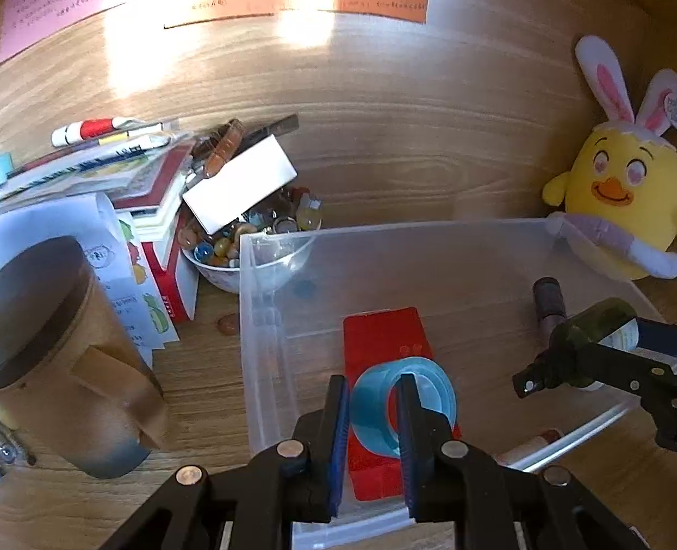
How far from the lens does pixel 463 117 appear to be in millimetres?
282

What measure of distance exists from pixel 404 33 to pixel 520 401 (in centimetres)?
29.9

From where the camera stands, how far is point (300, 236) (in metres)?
0.197

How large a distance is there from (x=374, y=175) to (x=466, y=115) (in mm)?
110

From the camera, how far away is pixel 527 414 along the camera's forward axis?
0.589 feet

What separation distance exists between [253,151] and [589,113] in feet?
1.258

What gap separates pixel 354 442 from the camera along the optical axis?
0.142m

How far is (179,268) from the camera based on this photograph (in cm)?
21.6

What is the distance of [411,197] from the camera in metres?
0.327

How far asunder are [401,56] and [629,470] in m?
0.367

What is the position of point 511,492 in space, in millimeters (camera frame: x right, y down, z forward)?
(38, 49, 56)

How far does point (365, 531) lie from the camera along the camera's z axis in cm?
7.7

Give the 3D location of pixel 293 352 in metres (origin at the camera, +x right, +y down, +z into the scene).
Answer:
(-0.031, 0.052, 0.220)

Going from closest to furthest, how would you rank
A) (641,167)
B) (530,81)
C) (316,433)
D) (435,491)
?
(435,491)
(316,433)
(641,167)
(530,81)

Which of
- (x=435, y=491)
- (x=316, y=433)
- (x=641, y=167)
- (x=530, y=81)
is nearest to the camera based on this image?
(x=435, y=491)

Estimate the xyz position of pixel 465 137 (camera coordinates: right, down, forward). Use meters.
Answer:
(0.123, -0.140, 0.296)

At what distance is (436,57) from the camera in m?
0.241

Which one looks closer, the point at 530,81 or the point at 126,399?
the point at 126,399

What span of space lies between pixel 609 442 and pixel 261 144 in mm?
312

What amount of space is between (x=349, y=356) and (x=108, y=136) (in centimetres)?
23.8

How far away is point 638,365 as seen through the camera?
3.84 inches

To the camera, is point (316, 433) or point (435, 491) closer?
point (435, 491)

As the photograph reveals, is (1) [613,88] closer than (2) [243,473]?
No
